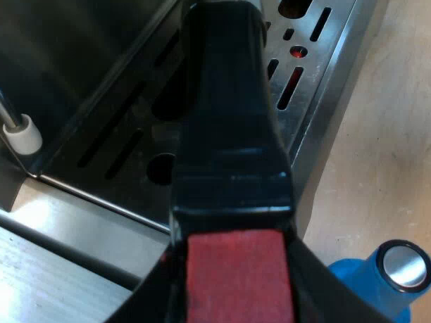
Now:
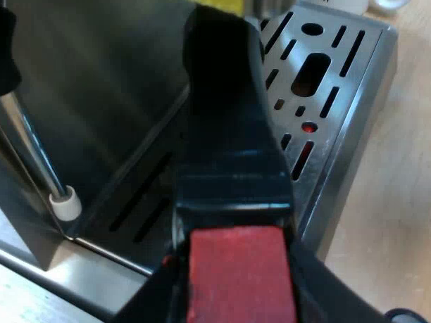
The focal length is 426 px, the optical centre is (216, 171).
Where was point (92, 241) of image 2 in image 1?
[59, 178]
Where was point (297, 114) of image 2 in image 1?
[285, 37]
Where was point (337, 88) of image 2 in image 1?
[329, 9]
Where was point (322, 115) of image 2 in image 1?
[312, 38]
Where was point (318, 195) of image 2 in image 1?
[308, 125]
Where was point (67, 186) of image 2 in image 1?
[22, 115]
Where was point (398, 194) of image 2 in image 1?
[392, 126]
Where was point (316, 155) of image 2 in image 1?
[306, 82]
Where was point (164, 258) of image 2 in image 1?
on the gripper
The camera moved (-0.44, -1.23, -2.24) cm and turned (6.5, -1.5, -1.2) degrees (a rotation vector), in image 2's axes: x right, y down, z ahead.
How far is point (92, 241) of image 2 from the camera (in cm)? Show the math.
Same point in image 1: (59, 178)
Lens distortion: small
With the camera's turn undone = (59, 178) rotated by (-6.5, 1.5, 1.2) degrees = (70, 223)
Disparity in x = 70 - 92 = -22 px
Pixels from centre = 70 - 216 = -146 px
Depth = (focal length × move right - pixels from centre × move ahead) / disparity = (426 × (-0.44) - (-146) × (-2.24)) / (-22) = (-187.44 - 327.04) / (-22) = -514.48 / (-22) = 23.4 cm
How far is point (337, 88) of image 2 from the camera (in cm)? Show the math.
Same point in image 1: (329, 9)
Lens distortion: small
With the camera's turn undone = (329, 9) rotated by (-6.5, 1.5, 1.2) degrees = (340, 64)
Disparity in y = 64 - 88 = -24 px
Pixels from centre = 64 - 171 = -107 px
Depth = (focal length × move down - pixels from centre × move ahead) / disparity = (426 × (-1.23) - (-107) × (-2.24)) / (-24) = (-523.98 - 239.68) / (-24) = -763.66 / (-24) = 31.8 cm
